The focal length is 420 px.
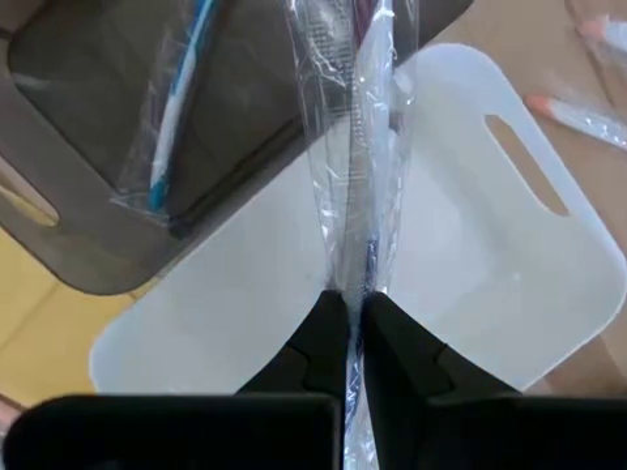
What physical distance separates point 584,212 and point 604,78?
2.93 inches

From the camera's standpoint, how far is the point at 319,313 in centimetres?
8.9

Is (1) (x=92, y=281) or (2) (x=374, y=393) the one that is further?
(1) (x=92, y=281)

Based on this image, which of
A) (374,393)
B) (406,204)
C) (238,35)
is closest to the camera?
(374,393)

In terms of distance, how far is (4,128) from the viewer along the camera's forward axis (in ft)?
0.701

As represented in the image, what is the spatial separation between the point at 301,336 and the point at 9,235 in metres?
0.218

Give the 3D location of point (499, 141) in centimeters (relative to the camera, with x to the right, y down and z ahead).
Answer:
(10.3, -5.2, 23.5)

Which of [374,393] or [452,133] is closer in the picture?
[374,393]

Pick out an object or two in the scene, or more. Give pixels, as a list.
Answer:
- wrapped toothbrush (355, 145)

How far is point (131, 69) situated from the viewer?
21.2cm

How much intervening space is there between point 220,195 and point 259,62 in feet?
0.235

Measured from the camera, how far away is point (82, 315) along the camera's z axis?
23.7 centimetres

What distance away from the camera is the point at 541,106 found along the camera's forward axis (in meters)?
0.233

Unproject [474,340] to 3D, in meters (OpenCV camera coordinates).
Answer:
(0.096, 0.063, 0.253)

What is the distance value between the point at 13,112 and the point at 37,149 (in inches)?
0.81

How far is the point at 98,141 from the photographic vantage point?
0.218 meters

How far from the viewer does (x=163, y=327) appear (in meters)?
0.242

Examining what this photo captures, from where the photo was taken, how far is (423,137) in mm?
231
